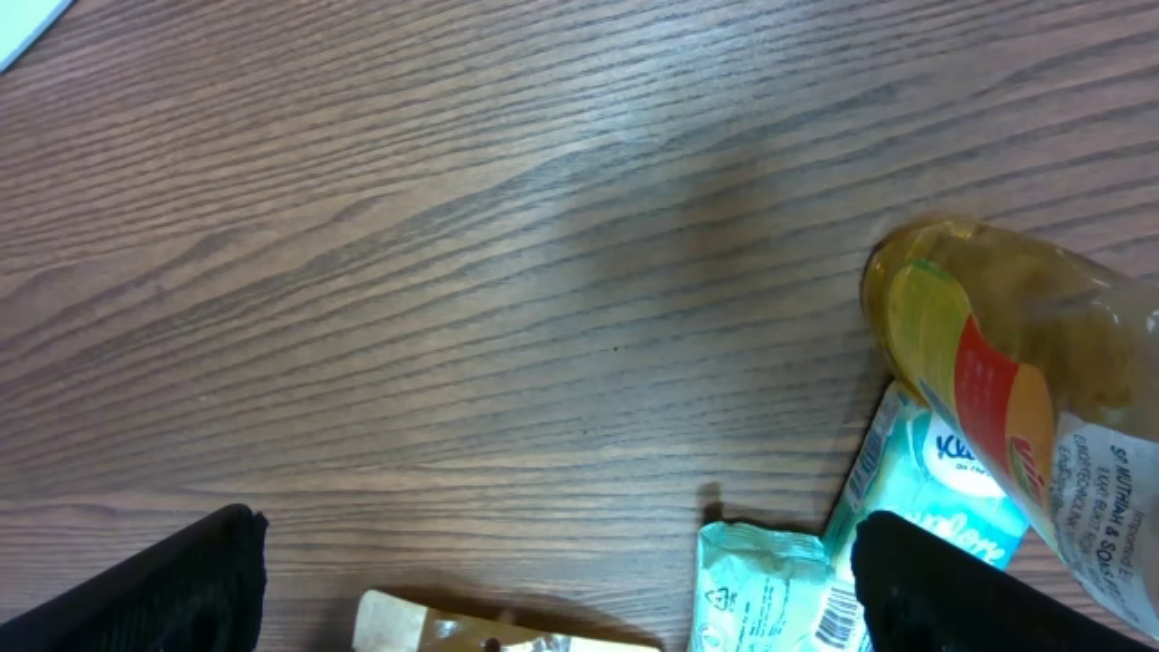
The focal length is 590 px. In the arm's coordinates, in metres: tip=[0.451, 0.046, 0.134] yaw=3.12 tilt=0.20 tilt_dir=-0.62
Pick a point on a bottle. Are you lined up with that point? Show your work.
Bottle: at (1016, 335)
Going straight down, the gripper lands at: (637, 305)
Gap right in the picture: about 0.079 m
Gap up in the picture: about 0.026 m (measured parallel to the ground, though from here the point appears below the landing spot)
Picture right, in the arm's axes = (cos(yaw), sin(yaw)) = (cos(3.12), sin(3.12)) = (-1.000, 0.022)
Picture up, in the arm's axes = (-sin(yaw), cos(yaw)) = (-0.022, -1.000)
Move = gap right * picture right + gap up * picture up = 0.079 * (-1.000, 0.022) + 0.026 * (-0.022, -1.000) = (-0.080, -0.024) m
Target = tip + move = (0.451, 0.046) + (-0.080, -0.024) = (0.371, 0.022) m
Length of the move = sqrt((-0.080)^2 + (-0.024)^2) = 0.084 m
Lined up (within 0.02 m)? 0.084 >= 0.02, so no
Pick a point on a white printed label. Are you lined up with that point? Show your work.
White printed label: at (1105, 488)
Going straight down, the gripper lands at: (637, 305)
Gap right in the picture: about 0.080 m
Gap up in the picture: about 0.012 m (measured parallel to the ground, though from here the point appears below the landing spot)
Picture right, in the arm's axes = (cos(yaw), sin(yaw)) = (cos(3.12), sin(3.12)) = (-1.000, 0.022)
Picture up, in the arm's axes = (-sin(yaw), cos(yaw)) = (-0.022, -1.000)
Move = gap right * picture right + gap up * picture up = 0.080 * (-1.000, 0.022) + 0.012 * (-0.022, -1.000) = (-0.080, -0.010) m
Target = tip + move = (0.451, 0.046) + (-0.080, -0.010) = (0.371, 0.036) m
Length of the move = sqrt((-0.080)^2 + (-0.010)^2) = 0.081 m
Lined up (within 0.02 m)? 0.081 >= 0.02, so no
